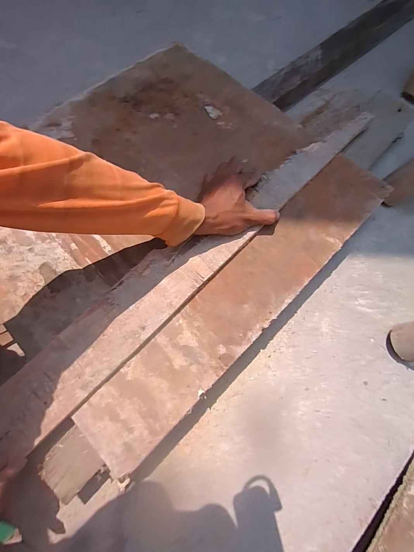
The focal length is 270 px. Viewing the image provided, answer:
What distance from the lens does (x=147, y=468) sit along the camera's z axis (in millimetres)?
366

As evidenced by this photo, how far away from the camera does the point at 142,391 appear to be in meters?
0.34

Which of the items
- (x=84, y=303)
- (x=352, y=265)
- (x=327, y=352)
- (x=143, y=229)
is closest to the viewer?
(x=143, y=229)

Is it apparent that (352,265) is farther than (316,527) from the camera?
Yes

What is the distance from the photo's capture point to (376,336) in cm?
44.4

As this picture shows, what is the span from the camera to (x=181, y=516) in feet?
1.15

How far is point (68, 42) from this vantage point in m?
0.71

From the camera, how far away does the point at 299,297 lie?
1.512 feet

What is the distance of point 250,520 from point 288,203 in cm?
45.4

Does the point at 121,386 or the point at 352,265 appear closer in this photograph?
the point at 121,386

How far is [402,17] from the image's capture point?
717 mm

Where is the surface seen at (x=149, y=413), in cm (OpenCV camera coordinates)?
(-7.0, 16.8, 33.3)

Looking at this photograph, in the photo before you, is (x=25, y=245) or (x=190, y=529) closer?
(x=190, y=529)

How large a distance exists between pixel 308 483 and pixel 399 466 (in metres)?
0.13

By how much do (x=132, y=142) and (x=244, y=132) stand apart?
204 mm

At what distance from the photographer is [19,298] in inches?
14.86

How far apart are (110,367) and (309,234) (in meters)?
0.35

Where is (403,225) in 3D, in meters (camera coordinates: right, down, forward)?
(0.376, -0.097, 0.522)

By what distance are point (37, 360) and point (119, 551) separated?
10.04 inches

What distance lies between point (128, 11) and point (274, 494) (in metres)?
1.11

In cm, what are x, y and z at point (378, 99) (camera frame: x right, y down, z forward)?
(35.1, -36.2, 55.8)

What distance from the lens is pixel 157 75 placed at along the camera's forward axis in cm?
54.9

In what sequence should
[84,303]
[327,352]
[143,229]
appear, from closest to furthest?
[143,229] → [84,303] → [327,352]
